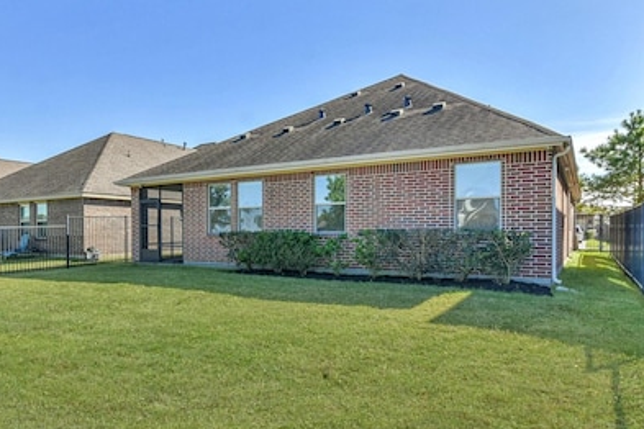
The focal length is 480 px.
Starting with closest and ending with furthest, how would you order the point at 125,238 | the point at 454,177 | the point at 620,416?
the point at 620,416, the point at 454,177, the point at 125,238

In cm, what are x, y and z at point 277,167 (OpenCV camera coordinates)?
(-123, -121, 1271)

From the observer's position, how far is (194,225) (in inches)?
575

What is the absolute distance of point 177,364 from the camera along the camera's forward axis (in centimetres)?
476

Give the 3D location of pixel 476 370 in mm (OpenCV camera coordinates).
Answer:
(1431, 1501, 4804)

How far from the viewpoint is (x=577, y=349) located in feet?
18.7

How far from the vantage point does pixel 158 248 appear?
54.1 ft

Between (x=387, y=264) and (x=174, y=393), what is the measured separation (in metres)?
7.91

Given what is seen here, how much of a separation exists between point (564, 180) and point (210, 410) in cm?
1517

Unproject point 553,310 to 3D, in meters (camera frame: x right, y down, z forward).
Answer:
(3.38, 1.45, 7.73)

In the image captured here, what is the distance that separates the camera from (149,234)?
1681cm

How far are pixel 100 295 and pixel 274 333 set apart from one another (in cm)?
433

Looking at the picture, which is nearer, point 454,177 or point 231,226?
point 454,177

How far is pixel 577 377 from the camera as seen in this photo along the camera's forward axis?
15.6ft

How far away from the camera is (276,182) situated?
13.2 m

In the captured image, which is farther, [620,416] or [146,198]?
[146,198]

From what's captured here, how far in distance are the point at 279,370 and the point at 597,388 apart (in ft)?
9.10

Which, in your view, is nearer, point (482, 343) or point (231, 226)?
point (482, 343)

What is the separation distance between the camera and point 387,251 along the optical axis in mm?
11269

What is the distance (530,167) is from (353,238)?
13.3ft

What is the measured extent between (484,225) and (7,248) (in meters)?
20.6

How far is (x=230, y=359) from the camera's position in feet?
16.2

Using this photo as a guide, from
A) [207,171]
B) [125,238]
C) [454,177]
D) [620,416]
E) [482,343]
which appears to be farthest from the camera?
[125,238]
